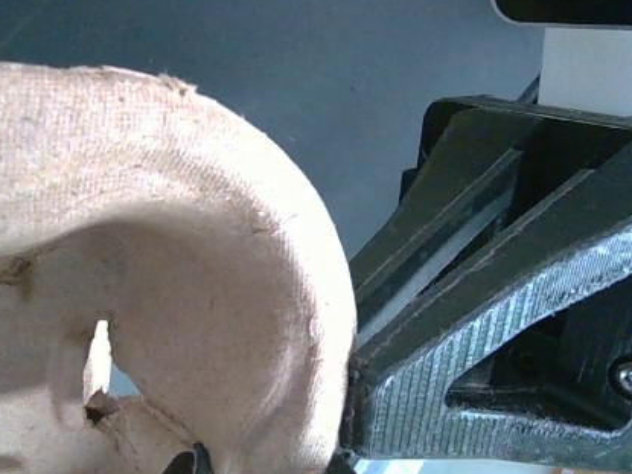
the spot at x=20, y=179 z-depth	6.0 centimetres.
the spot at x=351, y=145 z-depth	33.2 centimetres.
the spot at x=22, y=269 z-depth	11.3 centimetres.
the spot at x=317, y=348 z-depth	8.0 centimetres.
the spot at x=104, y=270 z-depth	10.8 centimetres.
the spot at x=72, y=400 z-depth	12.2 centimetres.
